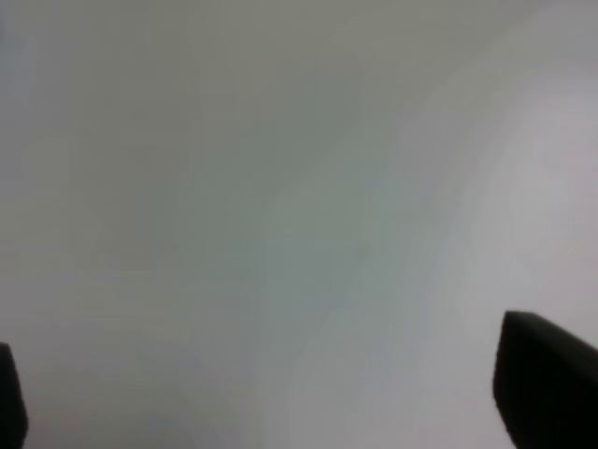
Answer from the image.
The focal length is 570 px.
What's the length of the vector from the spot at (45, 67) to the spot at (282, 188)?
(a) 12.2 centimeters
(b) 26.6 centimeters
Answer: (b) 26.6 centimeters
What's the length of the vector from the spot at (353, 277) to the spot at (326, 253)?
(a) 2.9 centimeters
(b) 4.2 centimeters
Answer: (a) 2.9 centimeters
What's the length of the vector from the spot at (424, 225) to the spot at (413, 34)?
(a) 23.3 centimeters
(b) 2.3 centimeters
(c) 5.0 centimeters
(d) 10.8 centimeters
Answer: (a) 23.3 centimeters
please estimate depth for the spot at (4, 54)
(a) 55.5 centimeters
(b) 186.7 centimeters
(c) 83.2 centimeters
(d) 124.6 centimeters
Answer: (a) 55.5 centimeters
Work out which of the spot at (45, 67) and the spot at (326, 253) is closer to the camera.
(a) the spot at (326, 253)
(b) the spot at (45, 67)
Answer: (a) the spot at (326, 253)
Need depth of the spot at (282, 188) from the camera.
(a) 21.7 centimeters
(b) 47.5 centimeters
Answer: (b) 47.5 centimeters
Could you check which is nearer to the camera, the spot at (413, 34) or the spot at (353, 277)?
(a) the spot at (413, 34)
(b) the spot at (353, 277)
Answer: (b) the spot at (353, 277)
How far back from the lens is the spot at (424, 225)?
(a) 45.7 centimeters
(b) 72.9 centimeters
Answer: (a) 45.7 centimeters
